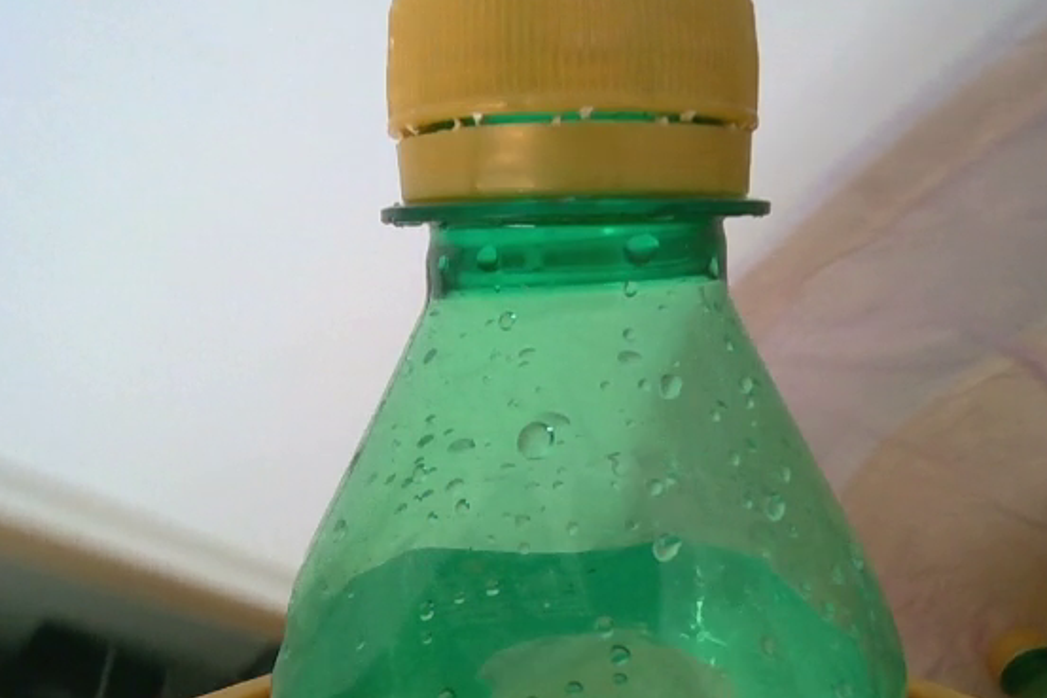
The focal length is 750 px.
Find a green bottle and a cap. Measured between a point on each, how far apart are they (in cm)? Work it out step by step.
Green bottle: pixel (593, 653), depth ≈ 5.4 cm
Cap: pixel (572, 87), depth ≈ 6.0 cm
Gap across the image ≈ 4.4 cm
Depth gap = 6.0 - 5.4 = 0.6 cm
Straight-line distance = sqrt(gap across the image^2 + depth gap^2) = sqrt(4.4^2 + 0.6^2) = 4.4 cm
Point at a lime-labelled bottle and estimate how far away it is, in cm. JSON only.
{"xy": [1030, 668], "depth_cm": 34.0}
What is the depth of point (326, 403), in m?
0.587
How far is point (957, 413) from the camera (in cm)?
31.2
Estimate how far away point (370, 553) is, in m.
0.061
